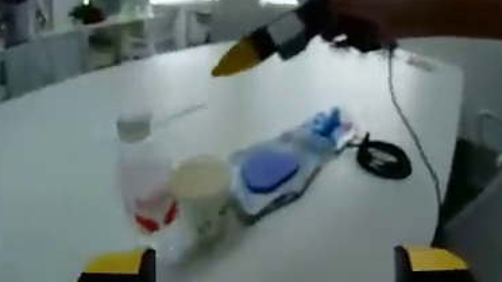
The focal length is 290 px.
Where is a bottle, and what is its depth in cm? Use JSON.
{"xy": [142, 166], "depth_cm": 23.5}
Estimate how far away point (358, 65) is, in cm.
118.6
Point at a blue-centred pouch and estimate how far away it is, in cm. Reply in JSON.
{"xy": [274, 170], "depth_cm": 45.5}
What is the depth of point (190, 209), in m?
0.300
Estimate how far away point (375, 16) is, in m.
0.258
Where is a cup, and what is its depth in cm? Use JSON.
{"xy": [200, 184], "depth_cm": 31.1}
